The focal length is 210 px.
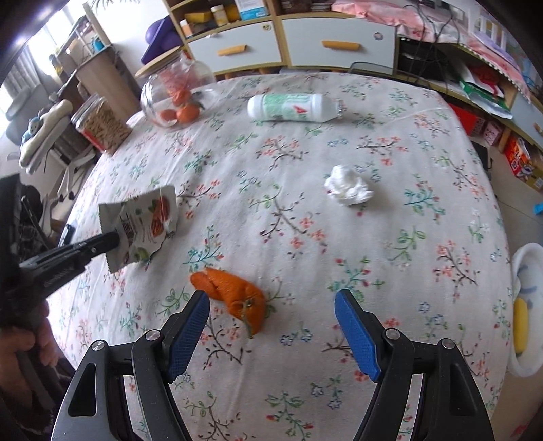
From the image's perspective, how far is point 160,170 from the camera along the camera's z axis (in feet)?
0.820

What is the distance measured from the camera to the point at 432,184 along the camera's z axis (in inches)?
6.51

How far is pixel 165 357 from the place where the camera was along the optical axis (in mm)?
62

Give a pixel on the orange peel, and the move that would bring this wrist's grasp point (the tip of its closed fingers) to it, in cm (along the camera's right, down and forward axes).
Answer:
[234, 295], offset (-2.9, 0.5, 1.8)

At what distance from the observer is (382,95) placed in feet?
0.764

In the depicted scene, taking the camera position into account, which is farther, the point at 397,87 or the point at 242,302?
the point at 397,87

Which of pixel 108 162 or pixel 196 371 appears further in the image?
pixel 108 162

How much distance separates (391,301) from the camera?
0.450ft

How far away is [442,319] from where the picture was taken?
0.119 metres

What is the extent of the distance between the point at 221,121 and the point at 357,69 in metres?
0.595

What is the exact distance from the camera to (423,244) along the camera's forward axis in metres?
0.147

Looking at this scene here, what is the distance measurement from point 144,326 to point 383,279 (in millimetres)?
223

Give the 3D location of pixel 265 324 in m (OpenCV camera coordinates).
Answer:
(-0.006, 0.066, 0.151)

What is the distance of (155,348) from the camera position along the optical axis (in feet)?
0.209

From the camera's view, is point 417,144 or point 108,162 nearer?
point 417,144

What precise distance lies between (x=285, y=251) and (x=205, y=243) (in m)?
0.077

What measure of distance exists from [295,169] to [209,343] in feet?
0.599

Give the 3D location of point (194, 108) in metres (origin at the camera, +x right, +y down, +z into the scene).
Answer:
(-0.124, -0.206, 0.268)
